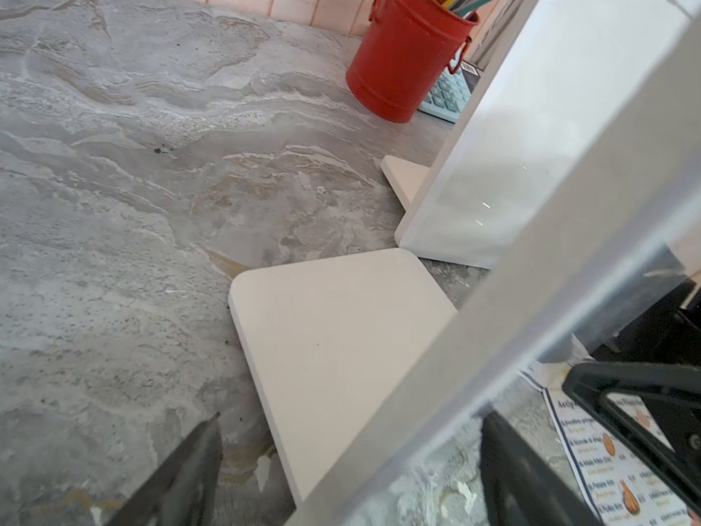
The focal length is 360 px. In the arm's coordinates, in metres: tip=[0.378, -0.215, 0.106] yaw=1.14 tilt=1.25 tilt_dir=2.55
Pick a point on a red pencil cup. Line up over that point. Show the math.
Red pencil cup: pixel (413, 38)
Going straight down, the gripper lands at: (350, 430)
Offset right in the image: about 0.068 m
Offset up in the image: about 0.323 m
Image right, in the arm's axes = (cos(yaw), sin(yaw)) = (cos(1.14), sin(1.14)) = (0.418, 0.909)
Image up, in the arm's axes = (-sin(yaw), cos(yaw)) = (-0.909, 0.418)
Move = offset right * image right + offset up * image up = 0.068 * (0.418, 0.909) + 0.323 * (-0.909, 0.418) = (-0.265, 0.197) m
Target = tip + move = (0.378, -0.215) + (-0.265, 0.197) = (0.113, -0.018) m
Length of the move = sqrt((-0.265)^2 + 0.197^2) = 0.330 m
Lined up before moving (within 0.02 m)? 0.330 >= 0.02, so no
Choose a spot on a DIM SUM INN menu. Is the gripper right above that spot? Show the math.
DIM SUM INN menu: pixel (637, 507)
Going straight down, the gripper lands at: (350, 430)
Offset right in the image: about 0.268 m
Offset up in the image: about 0.006 m (measured parallel to the ground, though from here the point appears below the landing spot)
Image right, in the arm's axes = (cos(yaw), sin(yaw)) = (cos(1.14), sin(1.14)) = (0.418, 0.909)
Image up, in the arm's axes = (-sin(yaw), cos(yaw)) = (-0.909, 0.418)
Move = offset right * image right + offset up * image up = 0.268 * (0.418, 0.909) + 0.006 * (-0.909, 0.418) = (0.107, 0.246) m
Target = tip + move = (0.378, -0.215) + (0.107, 0.246) = (0.485, 0.031) m
Length of the move = sqrt(0.107^2 + 0.246^2) = 0.268 m
Lined up (within 0.02 m)? 0.268 >= 0.02, so no
